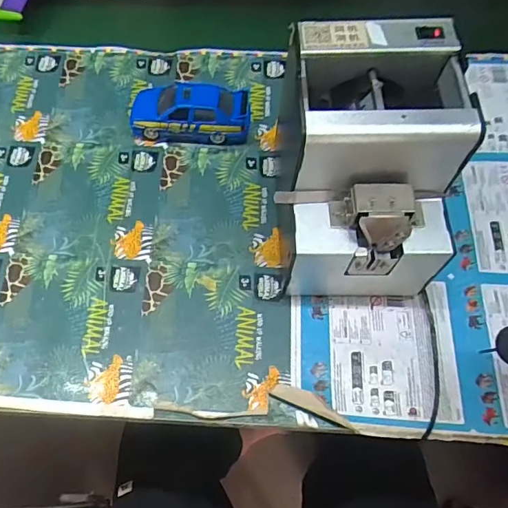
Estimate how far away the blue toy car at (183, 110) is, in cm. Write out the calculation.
Edge pixels: (130, 111), (250, 117)
Physical size ≈ 13.0 cm
Size in pixels = √((250 − 130)² + (117 − 111)²) = 120 px
Focal length ≈ 450 px
Depth = focal length × physical size / size in pixels = 450 × 13.0 / 120 = 48.8 cm
